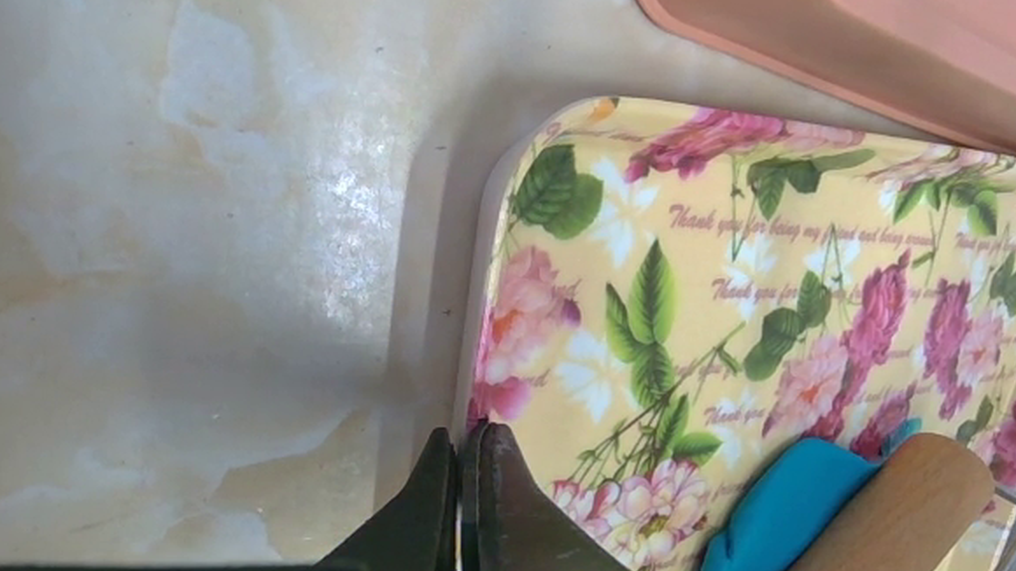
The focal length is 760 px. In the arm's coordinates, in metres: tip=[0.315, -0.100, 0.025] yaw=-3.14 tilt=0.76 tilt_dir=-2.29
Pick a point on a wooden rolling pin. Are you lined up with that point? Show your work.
Wooden rolling pin: at (885, 542)
Where the gripper would land if lowered vertically: (448, 426)
Error right in the image ≈ 0.136 m
Error up in the image ≈ -0.060 m
Image right, in the arm's axes = (cos(yaw), sin(yaw)) = (cos(-3.14), sin(-3.14)) = (-1.000, -0.002)
Image up, in the arm's axes = (-sin(yaw), cos(yaw)) = (0.002, -1.000)
Move = error right × image right + error up × image up = 0.136 × (-1.000, -0.002) + (-0.060) × (0.002, -1.000) = (-0.136, 0.060) m
Target = tip + move = (0.315, -0.100) + (-0.136, 0.060) = (0.179, -0.040) m
Length of the move = √((-0.136)² + 0.060²) = 0.149 m
Lined up (within 0.02 m)? 0.149 ≥ 0.02, so no
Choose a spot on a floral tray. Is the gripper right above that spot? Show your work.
Floral tray: at (768, 282)
Where the gripper would land if lowered vertically: (448, 426)
Error right in the image ≈ 0.097 m
Error up in the image ≈ 0.019 m
Image right, in the arm's axes = (cos(yaw), sin(yaw)) = (cos(-3.14), sin(-3.14)) = (-1.000, -0.002)
Image up, in the arm's axes = (-sin(yaw), cos(yaw)) = (0.002, -1.000)
Move = error right × image right + error up × image up = 0.097 × (-1.000, -0.002) + 0.019 × (0.002, -1.000) = (-0.097, -0.019) m
Target = tip + move = (0.315, -0.100) + (-0.097, -0.019) = (0.218, -0.119) m
Length of the move = √((-0.097)² + (-0.019)²) = 0.099 m
Lined up (within 0.02 m)? 0.099 ≥ 0.02, so no
